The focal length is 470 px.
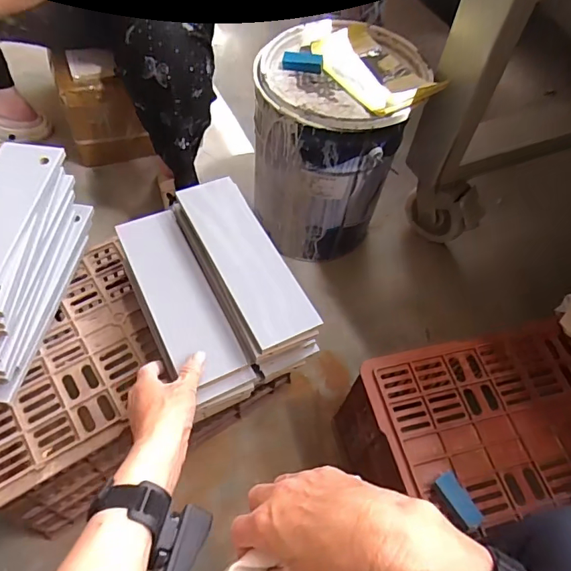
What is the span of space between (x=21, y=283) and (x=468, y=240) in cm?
93.6

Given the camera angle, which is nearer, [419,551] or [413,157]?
[419,551]

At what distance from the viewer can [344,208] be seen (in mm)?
895

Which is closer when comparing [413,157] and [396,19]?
[413,157]

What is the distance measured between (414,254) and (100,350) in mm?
706

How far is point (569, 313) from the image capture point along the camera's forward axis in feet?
2.28

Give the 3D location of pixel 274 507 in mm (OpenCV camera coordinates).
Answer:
(-8, 156, 331)

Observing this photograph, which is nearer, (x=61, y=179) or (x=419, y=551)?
(x=419, y=551)

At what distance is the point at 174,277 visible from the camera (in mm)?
623

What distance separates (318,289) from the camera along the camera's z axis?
1.01 metres

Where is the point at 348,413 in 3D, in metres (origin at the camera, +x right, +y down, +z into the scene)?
(0.102, 0.209, 0.770)

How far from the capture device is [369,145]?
2.516ft

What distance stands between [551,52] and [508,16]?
90.0cm

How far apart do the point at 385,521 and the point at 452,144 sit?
2.313 feet

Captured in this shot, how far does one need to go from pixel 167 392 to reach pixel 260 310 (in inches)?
5.87

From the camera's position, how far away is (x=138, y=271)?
0.62 meters

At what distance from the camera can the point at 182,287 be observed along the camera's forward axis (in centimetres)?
61.5

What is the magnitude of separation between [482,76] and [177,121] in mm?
485

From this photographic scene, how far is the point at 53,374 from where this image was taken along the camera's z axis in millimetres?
608

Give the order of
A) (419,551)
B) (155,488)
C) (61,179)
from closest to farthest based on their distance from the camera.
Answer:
(419,551)
(155,488)
(61,179)

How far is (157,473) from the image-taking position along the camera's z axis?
1.320 feet

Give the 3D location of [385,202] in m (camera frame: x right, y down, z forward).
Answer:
(0.238, -0.198, 1.129)

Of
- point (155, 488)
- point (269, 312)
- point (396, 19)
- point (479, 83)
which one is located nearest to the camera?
point (155, 488)
